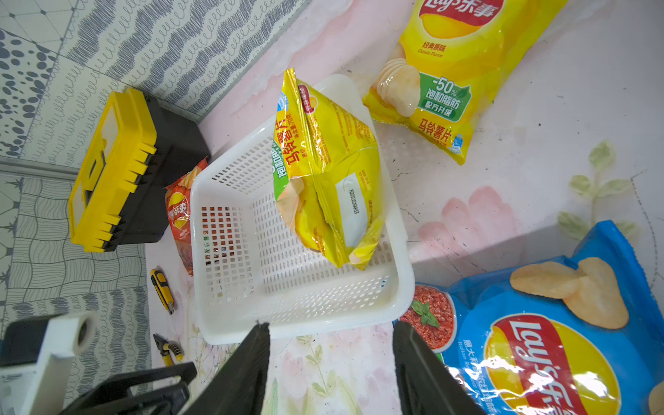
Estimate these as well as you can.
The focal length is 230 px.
* **the yellow glossy chip bag at pixel x=464, y=44 above/below tool axis (wrist cam):** 11.8 centimeters up
* **axial distance tip to the yellow glossy chip bag at pixel x=464, y=44:** 22.5 centimeters
* **measured depth of the white perforated plastic basket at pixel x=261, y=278:** 44.6 centimeters
* **L/R of the white perforated plastic basket w.r.t. gripper:** Left
* **the yellow glossy chip bag at pixel x=464, y=44 offset from gripper (L/R):** 14.0 centimeters to the right
